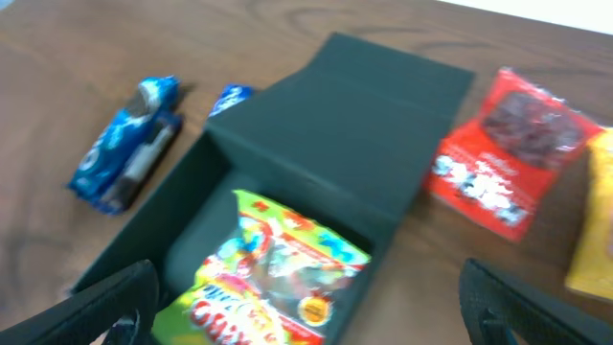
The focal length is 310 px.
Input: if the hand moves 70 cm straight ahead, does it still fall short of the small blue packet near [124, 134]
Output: no
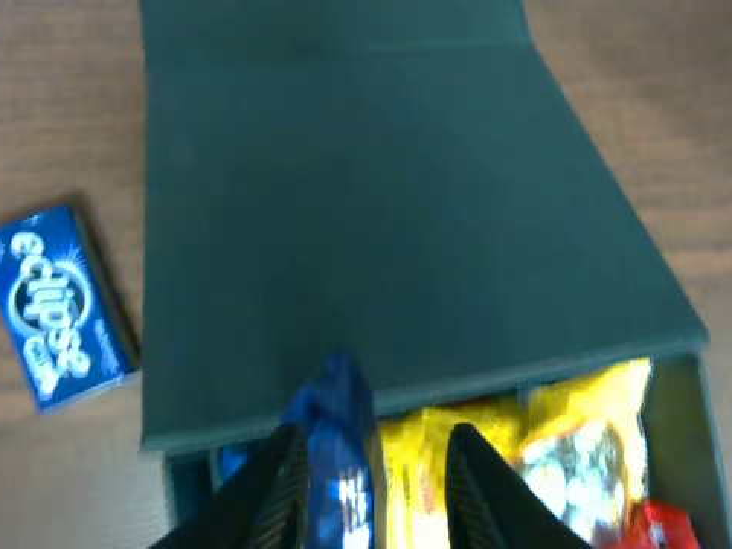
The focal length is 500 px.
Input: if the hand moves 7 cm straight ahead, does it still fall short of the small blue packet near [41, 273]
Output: yes
